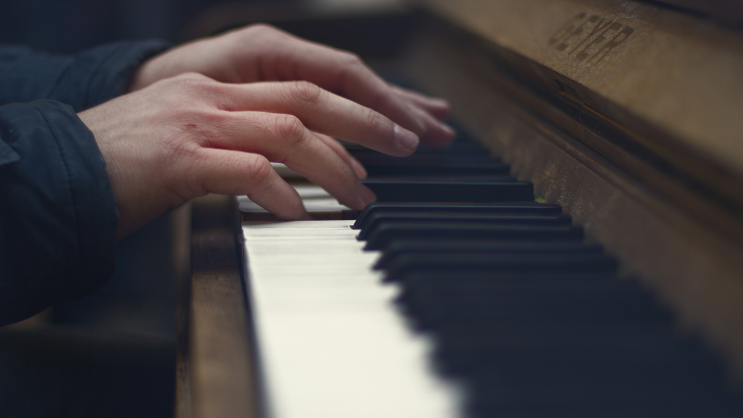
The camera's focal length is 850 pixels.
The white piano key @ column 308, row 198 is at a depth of 42 cm.
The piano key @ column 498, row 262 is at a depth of 32 cm.
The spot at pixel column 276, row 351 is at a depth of 28 cm.
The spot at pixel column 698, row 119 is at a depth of 29 cm.
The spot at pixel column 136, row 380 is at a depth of 44 cm.
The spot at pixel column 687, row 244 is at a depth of 30 cm.
